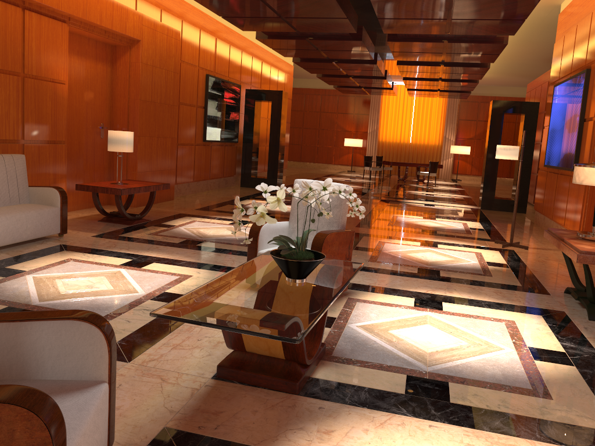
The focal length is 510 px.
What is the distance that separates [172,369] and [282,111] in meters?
10.5

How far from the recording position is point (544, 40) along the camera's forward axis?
12.9 metres

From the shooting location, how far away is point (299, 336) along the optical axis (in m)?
2.19

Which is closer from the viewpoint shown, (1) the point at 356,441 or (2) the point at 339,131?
(1) the point at 356,441

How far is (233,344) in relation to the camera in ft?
9.47

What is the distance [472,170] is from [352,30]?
15.5m

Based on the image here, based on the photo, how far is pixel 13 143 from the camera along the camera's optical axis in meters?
6.19

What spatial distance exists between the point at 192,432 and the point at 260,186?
1.43 meters

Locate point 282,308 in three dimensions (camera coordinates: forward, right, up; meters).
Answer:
(2.54, -0.08, -0.52)

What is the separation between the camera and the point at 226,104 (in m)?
12.2

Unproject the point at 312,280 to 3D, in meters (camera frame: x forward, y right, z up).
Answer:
(3.08, 0.09, -0.47)

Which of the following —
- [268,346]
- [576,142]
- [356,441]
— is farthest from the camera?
[576,142]

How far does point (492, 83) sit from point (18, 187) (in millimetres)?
20047

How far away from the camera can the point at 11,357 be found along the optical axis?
1920mm

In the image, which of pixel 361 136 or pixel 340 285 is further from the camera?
pixel 361 136

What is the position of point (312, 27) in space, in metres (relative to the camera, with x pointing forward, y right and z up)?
(8.98, 0.26, 3.06)

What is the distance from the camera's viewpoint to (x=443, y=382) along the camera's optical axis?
2949mm

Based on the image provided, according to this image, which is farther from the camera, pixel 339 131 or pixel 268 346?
pixel 339 131

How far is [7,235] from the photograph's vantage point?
5181 millimetres

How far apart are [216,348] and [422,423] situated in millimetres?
1329

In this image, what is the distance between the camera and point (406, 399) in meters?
2.72

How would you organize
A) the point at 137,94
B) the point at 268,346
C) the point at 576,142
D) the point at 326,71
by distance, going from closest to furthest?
the point at 268,346
the point at 576,142
the point at 137,94
the point at 326,71

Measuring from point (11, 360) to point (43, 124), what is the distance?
17.8 ft
